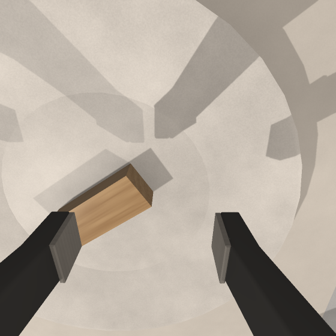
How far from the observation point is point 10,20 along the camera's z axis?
0.361 ft

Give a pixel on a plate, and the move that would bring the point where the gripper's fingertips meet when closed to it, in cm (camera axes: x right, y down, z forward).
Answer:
[152,118], offset (0.0, -6.0, 3.7)

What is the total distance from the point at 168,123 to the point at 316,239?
0.159 metres

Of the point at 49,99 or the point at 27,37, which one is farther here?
the point at 49,99

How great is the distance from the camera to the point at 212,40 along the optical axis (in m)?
0.111

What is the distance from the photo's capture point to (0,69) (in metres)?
0.124

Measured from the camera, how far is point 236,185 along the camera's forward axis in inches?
6.17

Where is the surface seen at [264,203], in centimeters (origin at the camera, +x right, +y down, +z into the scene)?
(6.6, 2.5, 15.6)

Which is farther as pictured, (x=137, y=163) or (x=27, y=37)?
(x=137, y=163)

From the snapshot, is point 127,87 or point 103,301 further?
point 103,301

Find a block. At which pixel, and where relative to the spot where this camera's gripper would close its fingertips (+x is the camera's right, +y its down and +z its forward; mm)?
[110,203], offset (-27, -6, 42)

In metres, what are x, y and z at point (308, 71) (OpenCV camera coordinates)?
(0.084, -0.057, 0.135)

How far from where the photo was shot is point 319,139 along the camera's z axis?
0.153m

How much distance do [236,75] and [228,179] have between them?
0.068m

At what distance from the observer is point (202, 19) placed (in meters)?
0.106

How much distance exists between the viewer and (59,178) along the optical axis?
0.161m

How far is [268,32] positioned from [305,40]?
0.073ft

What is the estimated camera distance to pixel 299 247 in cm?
19.3

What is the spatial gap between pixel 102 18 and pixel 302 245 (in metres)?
0.217
